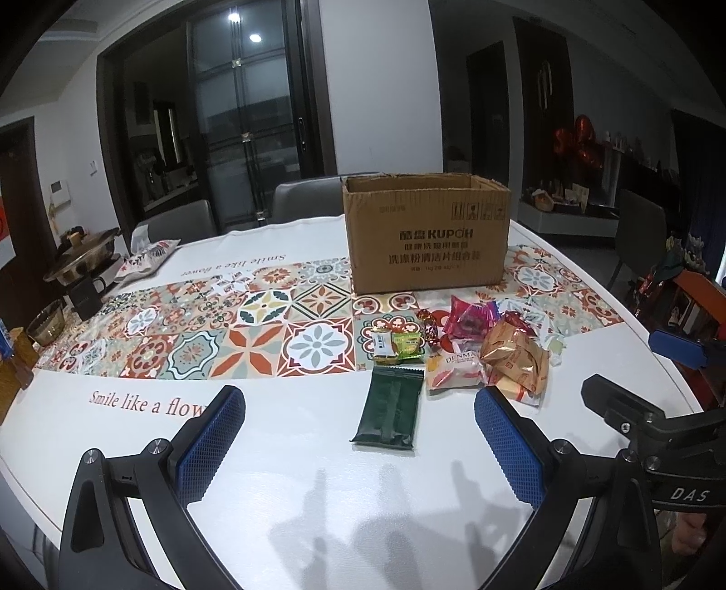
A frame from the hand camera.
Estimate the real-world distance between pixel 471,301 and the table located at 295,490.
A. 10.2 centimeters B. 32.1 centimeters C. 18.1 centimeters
B.
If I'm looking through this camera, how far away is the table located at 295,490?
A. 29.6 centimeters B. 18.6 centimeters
B.
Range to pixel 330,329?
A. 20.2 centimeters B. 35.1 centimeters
B.
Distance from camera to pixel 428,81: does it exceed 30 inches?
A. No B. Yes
B.
